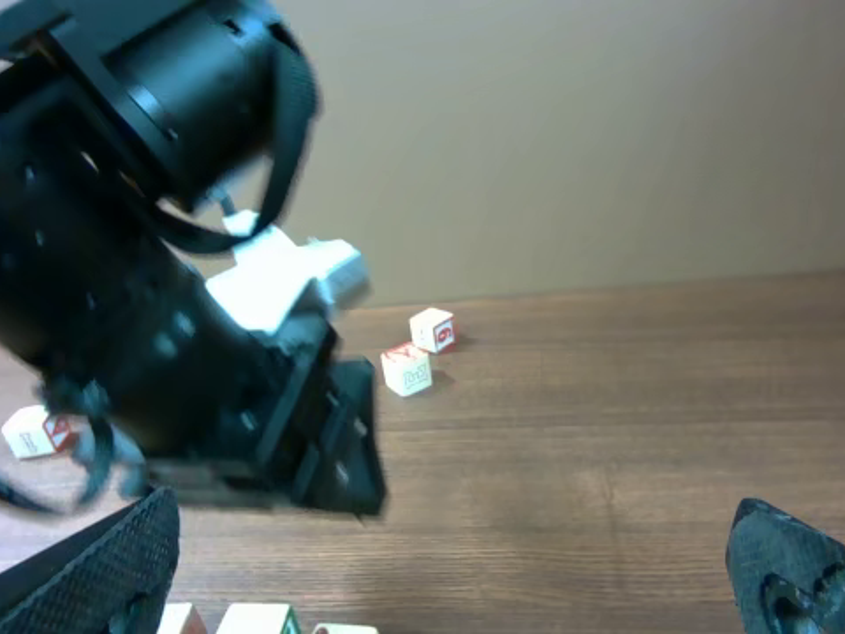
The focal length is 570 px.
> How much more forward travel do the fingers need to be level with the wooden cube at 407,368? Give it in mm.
332 mm.
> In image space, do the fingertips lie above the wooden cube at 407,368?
No.
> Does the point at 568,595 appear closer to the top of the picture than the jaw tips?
No.
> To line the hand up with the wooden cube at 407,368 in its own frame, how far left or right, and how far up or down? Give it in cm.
Left 4.0 cm / down 16.1 cm.
